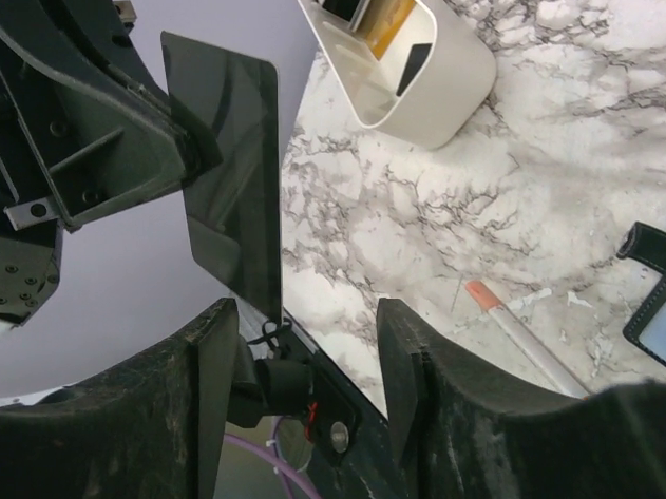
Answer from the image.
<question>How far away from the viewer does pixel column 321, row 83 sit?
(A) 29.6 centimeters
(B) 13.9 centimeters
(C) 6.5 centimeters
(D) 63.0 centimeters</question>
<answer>(D)</answer>
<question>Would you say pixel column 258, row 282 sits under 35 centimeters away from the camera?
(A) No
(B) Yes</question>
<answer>(B)</answer>
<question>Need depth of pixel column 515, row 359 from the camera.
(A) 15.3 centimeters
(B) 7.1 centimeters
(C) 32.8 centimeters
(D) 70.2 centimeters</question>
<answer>(C)</answer>
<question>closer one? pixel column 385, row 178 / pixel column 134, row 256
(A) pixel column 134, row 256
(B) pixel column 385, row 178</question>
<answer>(B)</answer>
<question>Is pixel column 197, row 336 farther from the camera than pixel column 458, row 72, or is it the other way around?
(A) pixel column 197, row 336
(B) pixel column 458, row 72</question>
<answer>(B)</answer>
